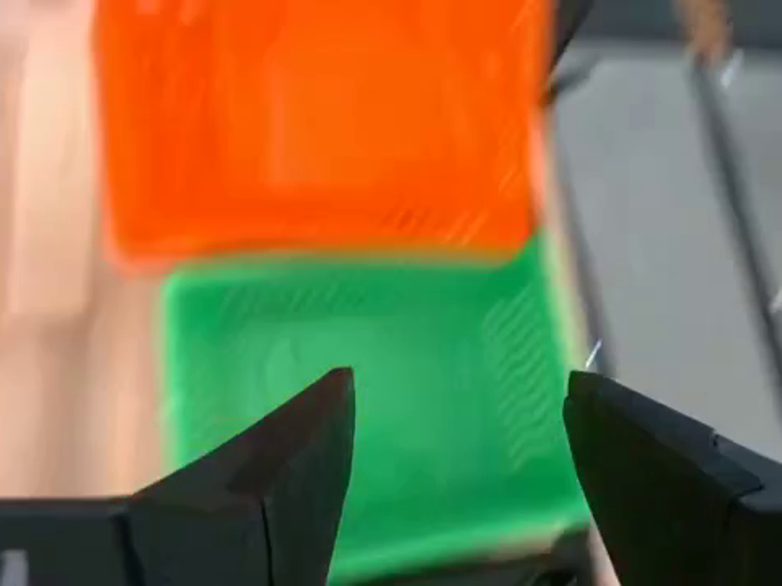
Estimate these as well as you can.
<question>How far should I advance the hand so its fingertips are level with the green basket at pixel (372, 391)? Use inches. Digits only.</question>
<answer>5.3</answer>
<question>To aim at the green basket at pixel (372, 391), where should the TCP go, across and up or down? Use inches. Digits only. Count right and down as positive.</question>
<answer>(-1.3, 3.2)</answer>
